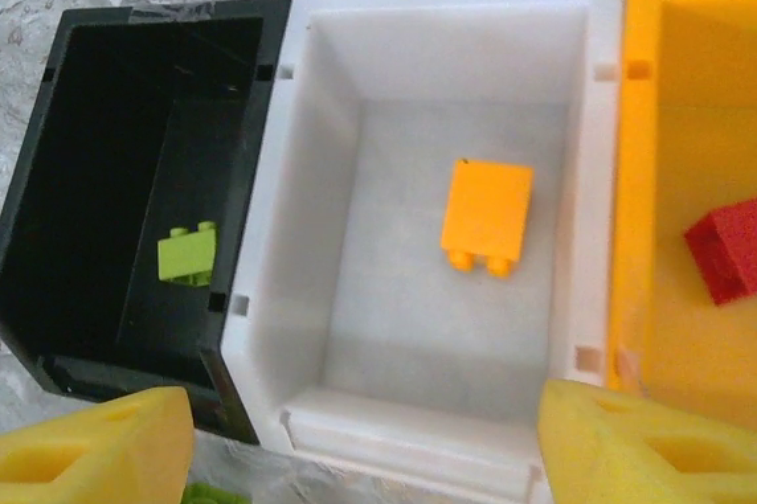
1. Would lifting the red brick at column 740, row 246 straight up in the picture leave it on the left side of the image?
no
2. If the left and right halves of the photo were swapped, would the red brick at column 740, row 246 end up in the right half?
no
